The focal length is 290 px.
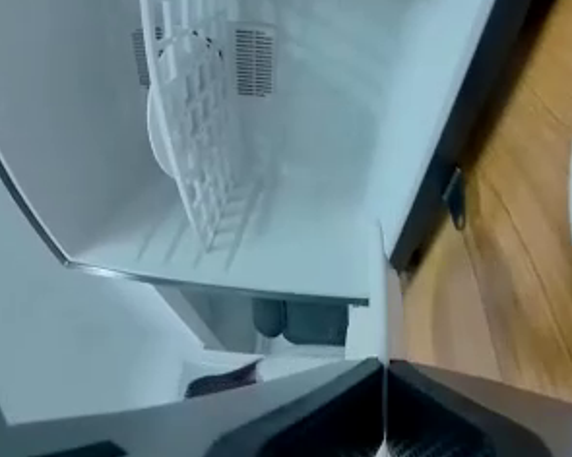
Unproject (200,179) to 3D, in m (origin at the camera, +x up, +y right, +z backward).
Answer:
(0.055, -0.098, -0.346)

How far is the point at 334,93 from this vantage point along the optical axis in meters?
0.37

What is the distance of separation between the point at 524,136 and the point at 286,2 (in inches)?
11.87

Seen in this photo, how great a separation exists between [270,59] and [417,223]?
0.907 ft

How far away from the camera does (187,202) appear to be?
320mm

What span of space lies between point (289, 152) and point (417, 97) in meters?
0.27

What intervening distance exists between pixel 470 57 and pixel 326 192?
328 millimetres

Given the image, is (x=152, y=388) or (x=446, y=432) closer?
(x=446, y=432)

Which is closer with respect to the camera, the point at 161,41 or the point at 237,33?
the point at 161,41

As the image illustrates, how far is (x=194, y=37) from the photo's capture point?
25.8 centimetres

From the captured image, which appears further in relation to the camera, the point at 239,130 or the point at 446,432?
the point at 239,130

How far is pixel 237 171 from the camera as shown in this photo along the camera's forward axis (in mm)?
466

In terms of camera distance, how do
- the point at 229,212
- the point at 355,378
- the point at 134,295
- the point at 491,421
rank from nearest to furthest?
1. the point at 491,421
2. the point at 355,378
3. the point at 229,212
4. the point at 134,295

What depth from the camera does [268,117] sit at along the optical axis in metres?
0.41

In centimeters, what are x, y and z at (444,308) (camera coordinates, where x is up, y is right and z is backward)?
(-7.6, 14.0, -23.3)

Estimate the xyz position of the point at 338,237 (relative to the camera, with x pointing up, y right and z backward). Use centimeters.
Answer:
(-1.2, 7.0, -40.0)

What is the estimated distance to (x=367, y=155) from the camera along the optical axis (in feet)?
1.36

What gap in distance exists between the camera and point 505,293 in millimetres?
146

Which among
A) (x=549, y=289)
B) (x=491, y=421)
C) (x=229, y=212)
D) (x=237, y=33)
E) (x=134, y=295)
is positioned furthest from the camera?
(x=134, y=295)

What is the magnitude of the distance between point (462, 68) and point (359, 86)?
0.23 meters

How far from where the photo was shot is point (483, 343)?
0.16 meters

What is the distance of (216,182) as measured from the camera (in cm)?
39.4

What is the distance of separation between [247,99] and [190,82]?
0.13 metres
